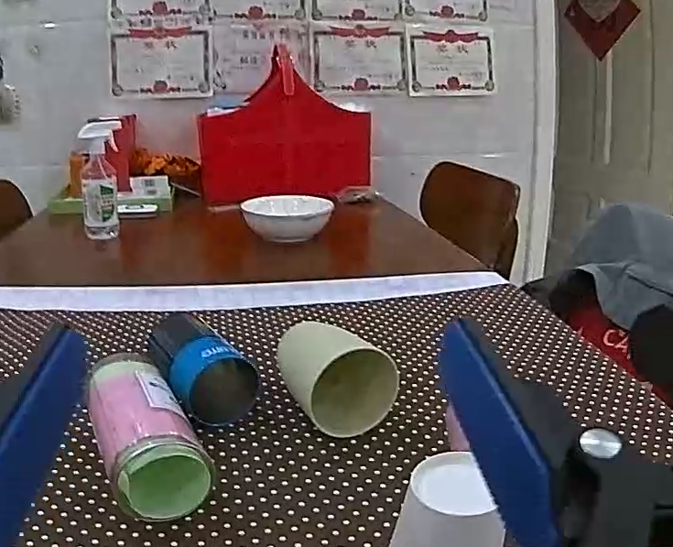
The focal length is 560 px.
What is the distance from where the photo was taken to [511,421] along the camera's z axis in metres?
0.091

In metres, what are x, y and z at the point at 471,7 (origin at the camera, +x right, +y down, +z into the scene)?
(0.414, -0.753, 1.486)

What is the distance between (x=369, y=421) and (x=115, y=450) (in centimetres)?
20.7

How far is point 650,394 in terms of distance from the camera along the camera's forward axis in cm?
47.5

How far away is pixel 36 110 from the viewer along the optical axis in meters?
1.308

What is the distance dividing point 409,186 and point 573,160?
4.362 feet

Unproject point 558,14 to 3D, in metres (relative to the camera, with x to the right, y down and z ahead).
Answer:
(1.101, -1.177, 2.349)

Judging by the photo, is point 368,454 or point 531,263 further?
point 531,263

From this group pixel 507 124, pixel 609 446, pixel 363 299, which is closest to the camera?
pixel 609 446

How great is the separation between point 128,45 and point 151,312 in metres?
0.967

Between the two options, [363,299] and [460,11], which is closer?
[363,299]

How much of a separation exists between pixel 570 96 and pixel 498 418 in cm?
271.8

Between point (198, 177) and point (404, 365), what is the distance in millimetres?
940

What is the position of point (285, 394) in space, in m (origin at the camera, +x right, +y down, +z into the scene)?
(-0.045, 0.112, 0.510)

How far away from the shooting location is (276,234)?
96.4cm

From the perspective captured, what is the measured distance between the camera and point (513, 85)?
5.222 ft

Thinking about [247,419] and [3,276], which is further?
[3,276]

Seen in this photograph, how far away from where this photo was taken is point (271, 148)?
1.284 m

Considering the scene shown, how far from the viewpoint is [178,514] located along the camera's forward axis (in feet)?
1.123

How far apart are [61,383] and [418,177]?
156.7 cm

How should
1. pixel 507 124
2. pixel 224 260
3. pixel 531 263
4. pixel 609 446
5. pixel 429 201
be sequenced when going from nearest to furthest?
pixel 609 446 → pixel 224 260 → pixel 429 201 → pixel 507 124 → pixel 531 263

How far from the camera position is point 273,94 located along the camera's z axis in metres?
1.241

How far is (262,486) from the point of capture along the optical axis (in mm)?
389
